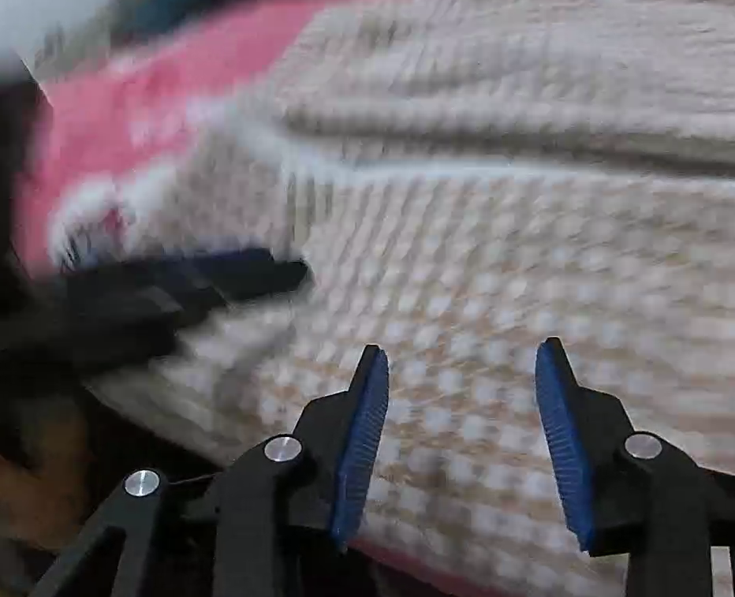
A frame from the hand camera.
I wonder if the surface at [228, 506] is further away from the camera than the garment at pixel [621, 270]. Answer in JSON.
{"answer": false}

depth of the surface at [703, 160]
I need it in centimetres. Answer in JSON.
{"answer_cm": 15.0}

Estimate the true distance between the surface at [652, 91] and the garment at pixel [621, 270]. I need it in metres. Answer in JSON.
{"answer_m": 0.103}

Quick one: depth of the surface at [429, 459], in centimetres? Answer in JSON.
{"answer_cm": 14.5}

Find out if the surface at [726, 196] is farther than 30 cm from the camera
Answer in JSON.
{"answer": false}

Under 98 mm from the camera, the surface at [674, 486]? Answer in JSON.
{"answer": true}

